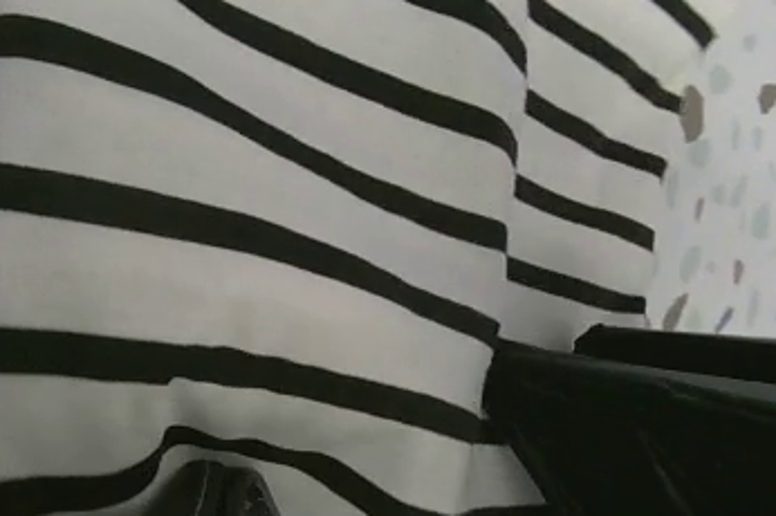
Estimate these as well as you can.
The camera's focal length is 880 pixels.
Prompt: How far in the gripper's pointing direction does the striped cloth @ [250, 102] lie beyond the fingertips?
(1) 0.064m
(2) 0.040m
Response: 2

